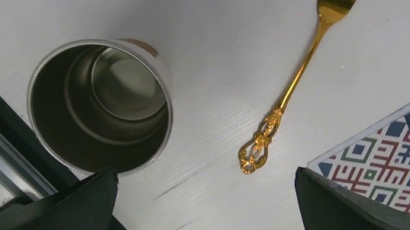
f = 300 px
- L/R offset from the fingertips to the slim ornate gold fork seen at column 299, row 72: 2.9 inches right
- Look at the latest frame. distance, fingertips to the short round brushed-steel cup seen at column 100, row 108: 5.1 inches
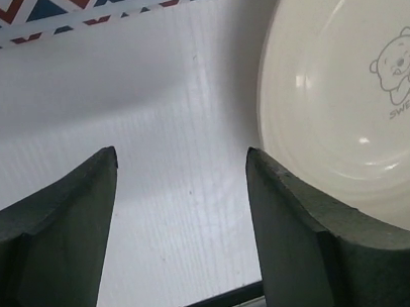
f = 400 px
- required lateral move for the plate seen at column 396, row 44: right
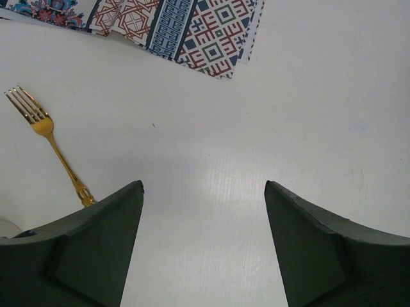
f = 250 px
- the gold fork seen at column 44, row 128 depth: 13.2 inches
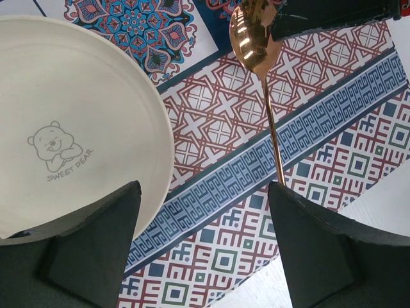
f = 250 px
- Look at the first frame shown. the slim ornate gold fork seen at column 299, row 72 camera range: 9.3 inches
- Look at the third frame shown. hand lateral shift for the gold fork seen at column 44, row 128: 8.5 inches left
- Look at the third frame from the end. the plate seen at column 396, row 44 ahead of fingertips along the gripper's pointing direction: 3.2 inches
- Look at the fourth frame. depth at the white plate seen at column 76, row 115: 8.4 inches
